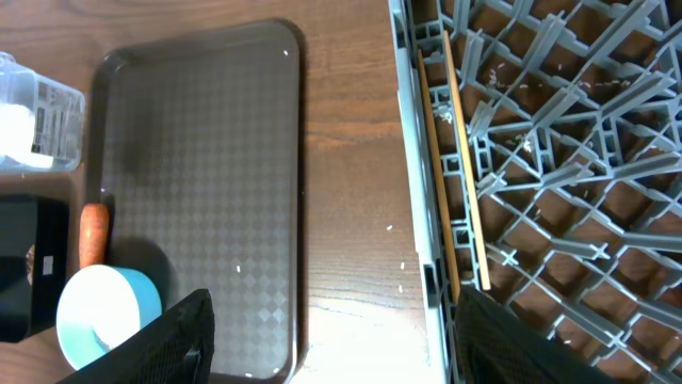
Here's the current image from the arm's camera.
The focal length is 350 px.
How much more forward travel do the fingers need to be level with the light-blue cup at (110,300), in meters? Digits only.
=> 0.248
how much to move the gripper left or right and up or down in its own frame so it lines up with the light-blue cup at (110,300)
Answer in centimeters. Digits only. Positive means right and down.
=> -27.7, 22.2
